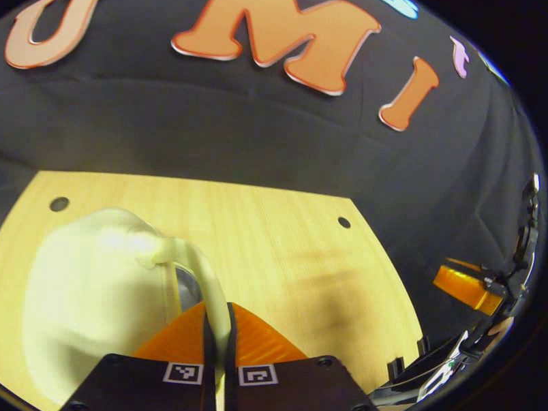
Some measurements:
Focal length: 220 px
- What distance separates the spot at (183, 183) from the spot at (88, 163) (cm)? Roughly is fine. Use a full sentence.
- Between the spot at (183, 183) and the spot at (88, 163), the distance is 29cm.
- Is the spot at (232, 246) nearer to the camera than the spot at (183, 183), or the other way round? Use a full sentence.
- Comparing how far the spot at (183, 183) and the spot at (232, 246) are from the camera, the nearer is the spot at (232, 246).
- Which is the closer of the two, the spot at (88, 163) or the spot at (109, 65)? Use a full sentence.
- The spot at (88, 163) and the spot at (109, 65) differ in depth, and the closer of them is the spot at (109, 65).
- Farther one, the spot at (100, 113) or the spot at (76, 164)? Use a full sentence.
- Of the spot at (100, 113) and the spot at (76, 164), the one with the larger depth is the spot at (76, 164).
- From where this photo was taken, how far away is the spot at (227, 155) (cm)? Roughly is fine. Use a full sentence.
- The spot at (227, 155) appears at a camera distance of 53cm.
